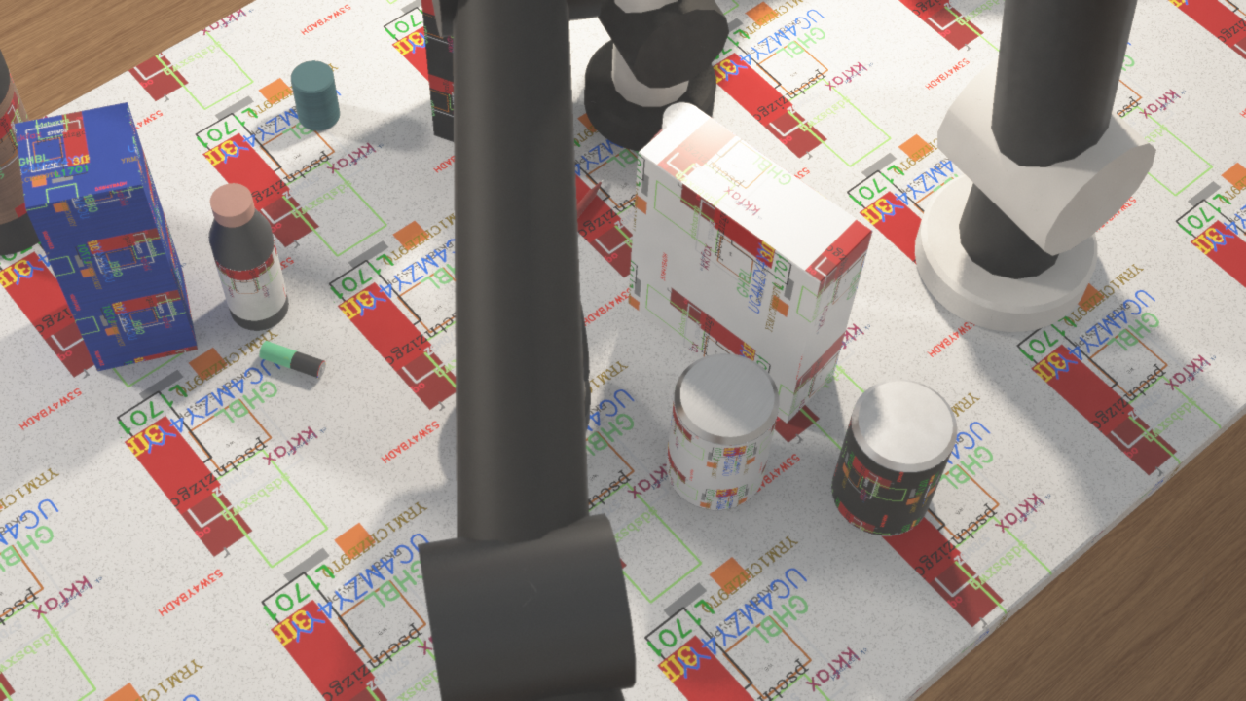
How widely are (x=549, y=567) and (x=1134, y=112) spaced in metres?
0.95

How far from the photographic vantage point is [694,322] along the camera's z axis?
4.299ft

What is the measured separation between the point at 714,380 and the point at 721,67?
0.40m

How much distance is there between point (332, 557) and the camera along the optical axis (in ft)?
4.08

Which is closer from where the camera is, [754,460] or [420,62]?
[754,460]

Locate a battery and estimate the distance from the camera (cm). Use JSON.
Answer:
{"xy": [292, 359], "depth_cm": 131.3}

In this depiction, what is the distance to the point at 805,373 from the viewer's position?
1266 millimetres

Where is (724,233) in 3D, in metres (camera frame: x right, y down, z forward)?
(0.071, -0.082, 1.193)

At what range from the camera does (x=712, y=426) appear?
3.886ft

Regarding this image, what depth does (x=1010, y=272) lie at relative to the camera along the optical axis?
134.3 centimetres

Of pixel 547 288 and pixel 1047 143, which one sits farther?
pixel 1047 143

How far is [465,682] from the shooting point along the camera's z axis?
715 millimetres

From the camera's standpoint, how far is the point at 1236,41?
5.041 feet

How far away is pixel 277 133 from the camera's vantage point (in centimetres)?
144.5

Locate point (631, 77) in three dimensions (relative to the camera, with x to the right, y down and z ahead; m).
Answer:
(0.007, -0.224, 1.405)

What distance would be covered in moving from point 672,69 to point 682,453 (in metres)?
0.33

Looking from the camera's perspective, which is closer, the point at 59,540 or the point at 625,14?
the point at 59,540

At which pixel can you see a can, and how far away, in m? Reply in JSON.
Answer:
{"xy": [720, 430], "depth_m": 1.183}

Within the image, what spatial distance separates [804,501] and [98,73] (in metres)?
1.48
